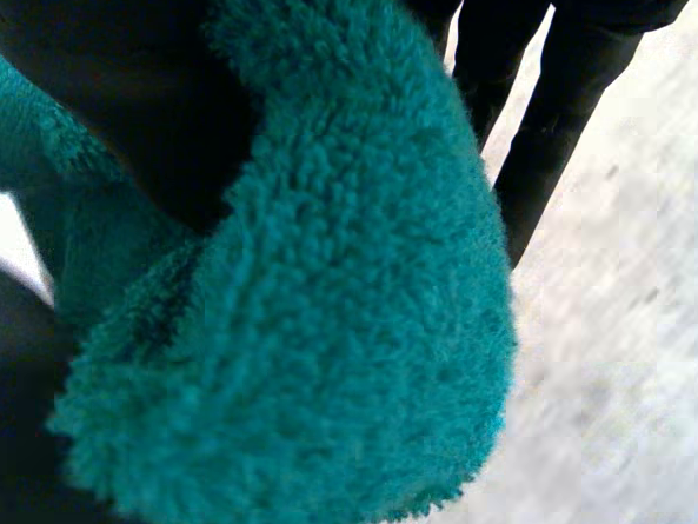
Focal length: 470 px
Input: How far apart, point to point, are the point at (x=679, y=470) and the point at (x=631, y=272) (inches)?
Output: approximately 7 in
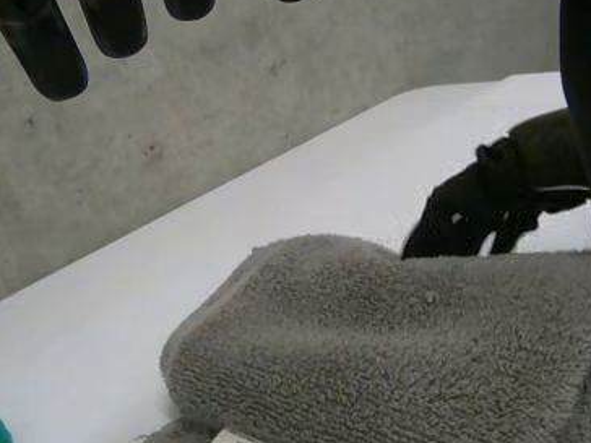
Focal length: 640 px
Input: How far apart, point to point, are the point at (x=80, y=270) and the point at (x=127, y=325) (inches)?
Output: approximately 8 in
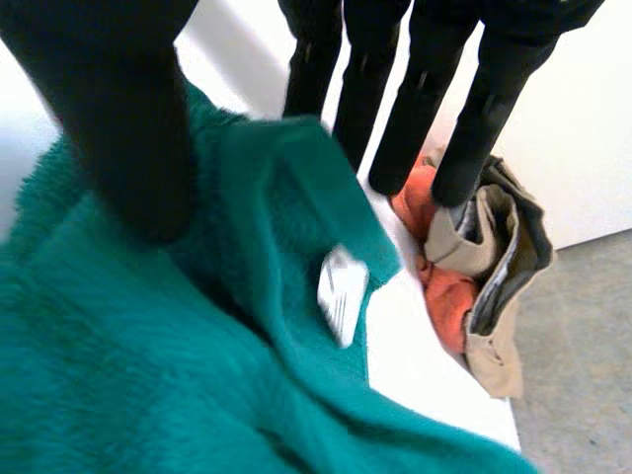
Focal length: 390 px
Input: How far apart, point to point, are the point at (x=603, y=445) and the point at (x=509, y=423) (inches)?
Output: approximately 5 in
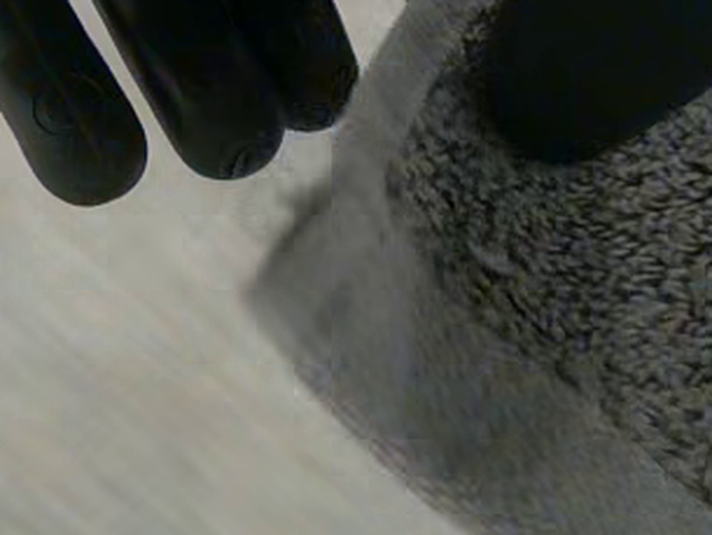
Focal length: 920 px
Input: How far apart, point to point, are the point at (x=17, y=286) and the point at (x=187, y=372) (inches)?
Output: approximately 5 in
